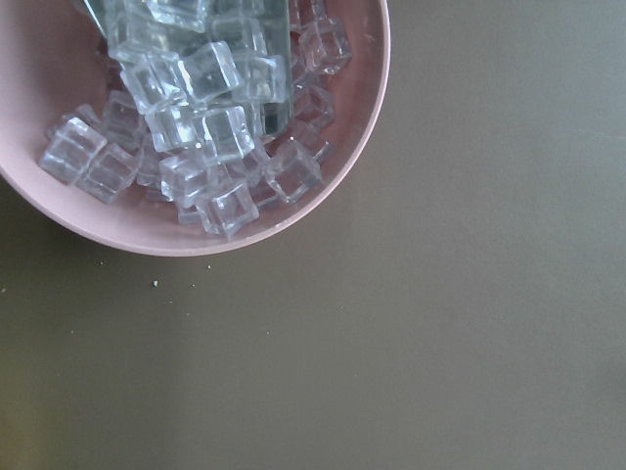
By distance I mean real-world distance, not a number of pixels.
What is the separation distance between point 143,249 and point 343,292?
15.3 cm

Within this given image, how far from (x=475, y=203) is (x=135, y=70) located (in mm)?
237

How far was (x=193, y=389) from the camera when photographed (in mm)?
317

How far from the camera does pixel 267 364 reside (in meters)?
0.321

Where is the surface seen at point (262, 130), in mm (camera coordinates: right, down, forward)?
(-27, -54, 236)

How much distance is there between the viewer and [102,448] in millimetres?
314

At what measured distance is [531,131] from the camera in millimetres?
326

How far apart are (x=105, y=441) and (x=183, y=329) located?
0.312 feet

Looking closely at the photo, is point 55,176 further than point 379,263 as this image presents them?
No

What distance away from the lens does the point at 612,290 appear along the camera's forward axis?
341 millimetres

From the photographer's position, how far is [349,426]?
0.329 meters

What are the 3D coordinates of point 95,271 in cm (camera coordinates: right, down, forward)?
(-14.8, 2.6, 30.5)

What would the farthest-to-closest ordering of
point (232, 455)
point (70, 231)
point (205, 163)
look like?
point (232, 455), point (70, 231), point (205, 163)

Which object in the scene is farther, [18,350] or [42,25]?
[18,350]

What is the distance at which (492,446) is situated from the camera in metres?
0.341

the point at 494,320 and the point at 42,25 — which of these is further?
the point at 494,320

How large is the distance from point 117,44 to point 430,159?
20.9 cm

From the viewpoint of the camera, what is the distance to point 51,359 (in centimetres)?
30.6

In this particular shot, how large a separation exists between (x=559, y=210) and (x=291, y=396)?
0.238m

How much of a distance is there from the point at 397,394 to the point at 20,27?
32.3 centimetres

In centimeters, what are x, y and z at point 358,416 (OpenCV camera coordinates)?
(3.2, 13.3, 33.0)

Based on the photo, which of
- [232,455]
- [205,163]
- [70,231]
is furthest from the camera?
[232,455]

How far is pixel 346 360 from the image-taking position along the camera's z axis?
32.6 cm
